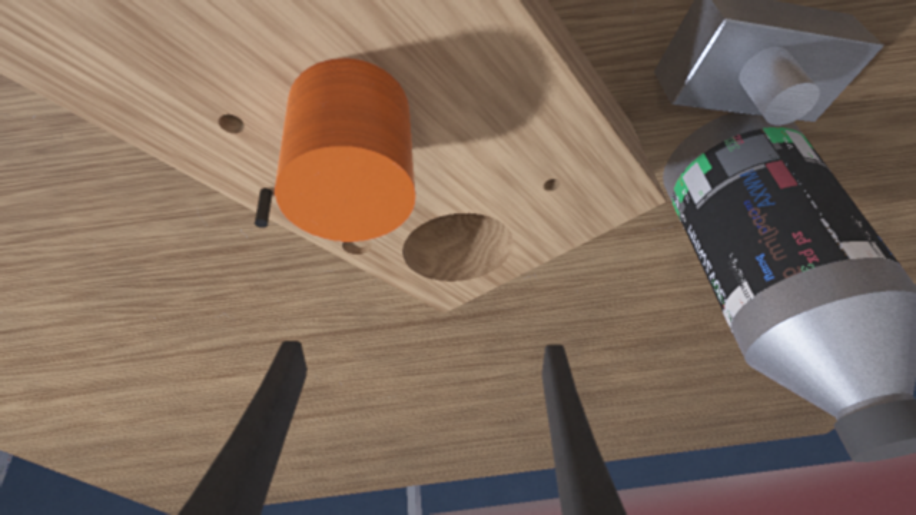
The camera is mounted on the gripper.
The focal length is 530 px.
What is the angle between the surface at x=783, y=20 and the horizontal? 90°
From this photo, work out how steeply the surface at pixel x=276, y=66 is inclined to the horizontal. 0°
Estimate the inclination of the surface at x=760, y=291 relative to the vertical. 1°
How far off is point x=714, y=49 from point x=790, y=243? 3.3 in
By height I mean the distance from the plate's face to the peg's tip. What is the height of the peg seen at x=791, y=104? 0.9 in
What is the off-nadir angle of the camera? 54°
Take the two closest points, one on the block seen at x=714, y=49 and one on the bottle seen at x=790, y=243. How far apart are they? 0.4 in
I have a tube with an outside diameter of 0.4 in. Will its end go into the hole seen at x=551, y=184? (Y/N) N
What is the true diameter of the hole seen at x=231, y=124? 0.3 in
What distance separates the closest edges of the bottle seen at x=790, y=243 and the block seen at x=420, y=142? 1.4 in
